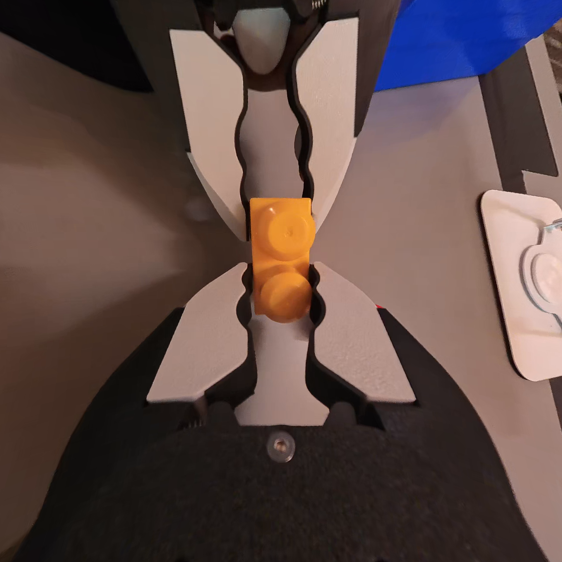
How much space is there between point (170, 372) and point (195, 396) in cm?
1.2

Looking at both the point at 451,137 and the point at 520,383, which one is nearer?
the point at 520,383

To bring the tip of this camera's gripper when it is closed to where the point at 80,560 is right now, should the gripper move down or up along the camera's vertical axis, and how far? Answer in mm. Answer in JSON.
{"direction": "down", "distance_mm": 52}

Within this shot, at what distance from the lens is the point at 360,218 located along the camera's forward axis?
233 millimetres

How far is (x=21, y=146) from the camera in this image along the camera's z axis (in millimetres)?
159

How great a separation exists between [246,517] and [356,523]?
1.9 cm

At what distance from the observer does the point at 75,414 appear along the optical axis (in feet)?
0.469

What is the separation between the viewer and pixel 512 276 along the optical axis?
0.278m

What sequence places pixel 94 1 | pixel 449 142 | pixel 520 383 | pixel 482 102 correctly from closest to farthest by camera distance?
pixel 94 1 → pixel 520 383 → pixel 449 142 → pixel 482 102

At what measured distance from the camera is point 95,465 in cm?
5.0

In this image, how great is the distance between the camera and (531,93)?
1.220 ft

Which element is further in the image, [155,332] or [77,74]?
[77,74]

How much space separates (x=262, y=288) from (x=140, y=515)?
83mm

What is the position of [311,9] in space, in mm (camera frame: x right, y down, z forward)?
(11, -102, 88)

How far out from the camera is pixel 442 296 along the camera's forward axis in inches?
9.70

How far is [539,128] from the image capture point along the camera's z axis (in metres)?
0.362

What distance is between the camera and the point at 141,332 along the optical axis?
0.528ft

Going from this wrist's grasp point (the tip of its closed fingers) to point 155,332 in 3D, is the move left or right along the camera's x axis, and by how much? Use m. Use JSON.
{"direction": "left", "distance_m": 0.043}

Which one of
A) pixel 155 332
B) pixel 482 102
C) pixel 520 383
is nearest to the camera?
pixel 155 332

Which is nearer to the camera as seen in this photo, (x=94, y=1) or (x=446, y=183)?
(x=94, y=1)

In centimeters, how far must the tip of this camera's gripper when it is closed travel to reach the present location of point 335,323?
6.6

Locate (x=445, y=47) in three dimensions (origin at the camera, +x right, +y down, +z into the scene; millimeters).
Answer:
(166, -235, 238)

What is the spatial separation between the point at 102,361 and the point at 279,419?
0.418 feet

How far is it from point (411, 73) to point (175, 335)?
0.353 meters

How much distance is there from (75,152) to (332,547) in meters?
0.242

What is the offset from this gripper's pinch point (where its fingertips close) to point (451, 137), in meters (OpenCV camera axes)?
(0.214, -0.172, 0.151)

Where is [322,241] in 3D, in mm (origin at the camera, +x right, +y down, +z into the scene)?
(38, -36, 216)
